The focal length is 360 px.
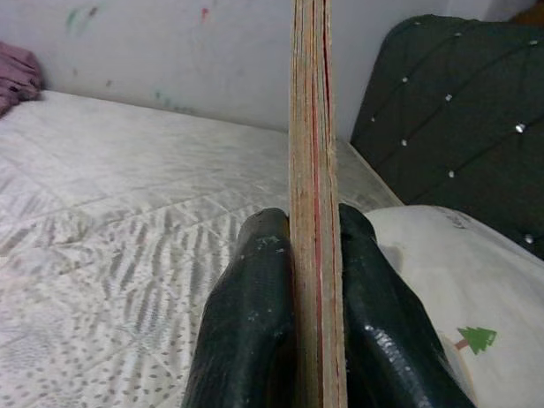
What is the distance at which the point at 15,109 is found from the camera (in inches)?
45.32

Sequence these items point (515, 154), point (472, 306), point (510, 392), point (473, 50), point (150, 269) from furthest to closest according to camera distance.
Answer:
1. point (473, 50)
2. point (515, 154)
3. point (150, 269)
4. point (472, 306)
5. point (510, 392)

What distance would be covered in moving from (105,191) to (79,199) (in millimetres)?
61

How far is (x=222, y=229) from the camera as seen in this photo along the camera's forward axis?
0.821 m

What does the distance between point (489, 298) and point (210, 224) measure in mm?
561

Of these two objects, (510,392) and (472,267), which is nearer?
(510,392)

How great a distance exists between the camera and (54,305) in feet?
1.821

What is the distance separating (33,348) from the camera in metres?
0.491

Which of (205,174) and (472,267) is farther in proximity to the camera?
(205,174)

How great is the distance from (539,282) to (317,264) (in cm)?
67.2

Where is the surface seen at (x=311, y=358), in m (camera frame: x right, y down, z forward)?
(0.007, 0.028, 0.064)

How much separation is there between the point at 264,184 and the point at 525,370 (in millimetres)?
755

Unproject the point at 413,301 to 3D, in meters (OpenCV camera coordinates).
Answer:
(0.026, 0.018, 0.065)

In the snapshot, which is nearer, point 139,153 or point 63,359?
point 63,359

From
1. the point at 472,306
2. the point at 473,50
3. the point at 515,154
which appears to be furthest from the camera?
the point at 473,50

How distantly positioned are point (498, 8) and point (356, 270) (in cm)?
156.3

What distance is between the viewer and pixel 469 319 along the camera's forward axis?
52.6 cm

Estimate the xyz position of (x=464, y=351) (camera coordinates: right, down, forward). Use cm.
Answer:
(26.9, 20.7, 49.5)

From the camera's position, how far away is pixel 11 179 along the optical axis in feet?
2.699

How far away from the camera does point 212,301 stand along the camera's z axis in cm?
6.7

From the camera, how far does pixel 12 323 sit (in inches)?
20.37

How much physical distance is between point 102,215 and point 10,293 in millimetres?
249

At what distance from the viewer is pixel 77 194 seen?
82.2 centimetres
